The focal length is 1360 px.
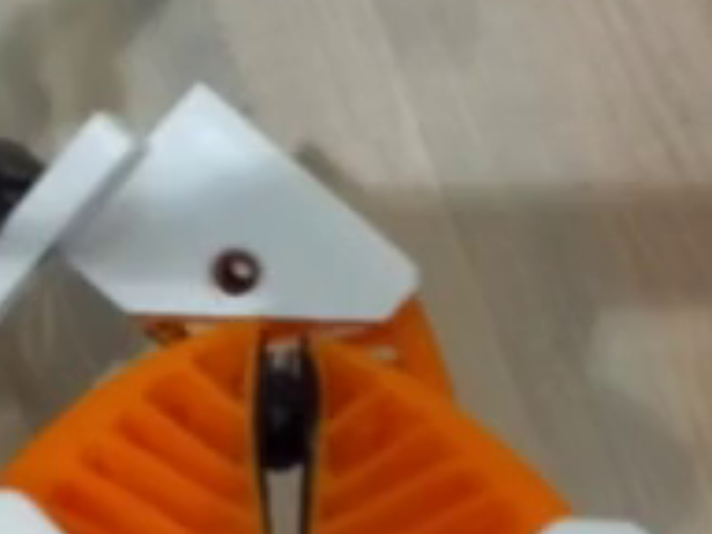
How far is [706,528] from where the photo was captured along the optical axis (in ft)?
1.36

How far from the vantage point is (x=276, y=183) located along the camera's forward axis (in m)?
0.24

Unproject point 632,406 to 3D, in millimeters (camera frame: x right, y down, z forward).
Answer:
(82, 42, 413)

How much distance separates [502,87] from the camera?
1.344 ft

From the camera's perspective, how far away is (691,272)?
410mm

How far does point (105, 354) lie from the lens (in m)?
0.41

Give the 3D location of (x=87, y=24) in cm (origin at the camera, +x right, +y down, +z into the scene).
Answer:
(-8.3, -7.4, 41.4)

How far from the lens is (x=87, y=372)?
415mm

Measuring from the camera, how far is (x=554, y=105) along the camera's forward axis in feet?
1.34

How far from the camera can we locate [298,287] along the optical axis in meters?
0.24

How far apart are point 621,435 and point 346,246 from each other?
0.20 metres

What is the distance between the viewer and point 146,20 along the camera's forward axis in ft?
1.35

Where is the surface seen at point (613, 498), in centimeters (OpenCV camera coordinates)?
(7.7, 7.0, 41.5)
